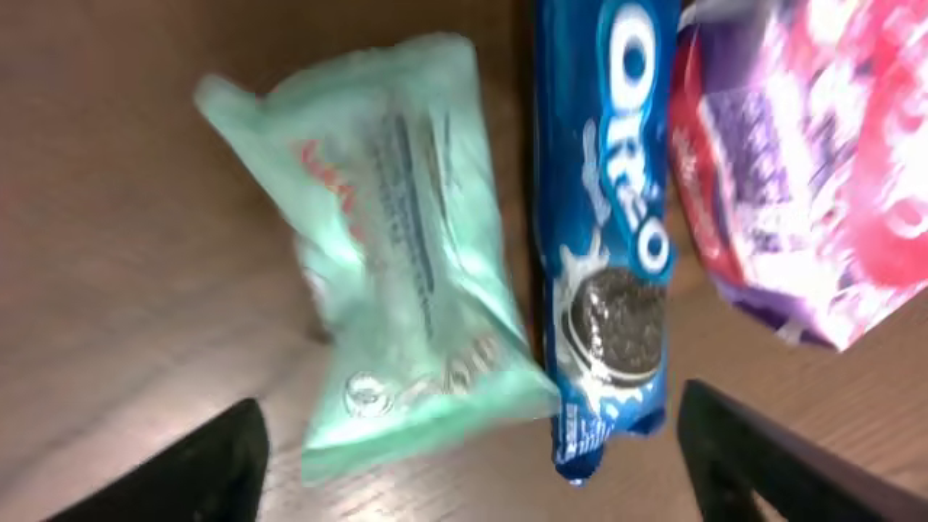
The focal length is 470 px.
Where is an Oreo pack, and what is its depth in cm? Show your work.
Location: (609, 218)
Opposite edges: (535, 241), (671, 243)
Size in the image = √((671 - 535)² + (243 - 241)²) = 136 px
Physical size ≈ 4.6 cm
Depth = focal length · physical size / size in the image = 470 · 4.6 / 136 = 15.9 cm
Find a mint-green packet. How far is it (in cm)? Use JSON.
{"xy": [392, 261], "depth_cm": 13.1}
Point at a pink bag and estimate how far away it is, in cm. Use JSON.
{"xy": [814, 160], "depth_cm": 14.1}
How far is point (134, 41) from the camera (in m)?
0.13
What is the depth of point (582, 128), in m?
0.14
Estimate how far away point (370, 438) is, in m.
0.15
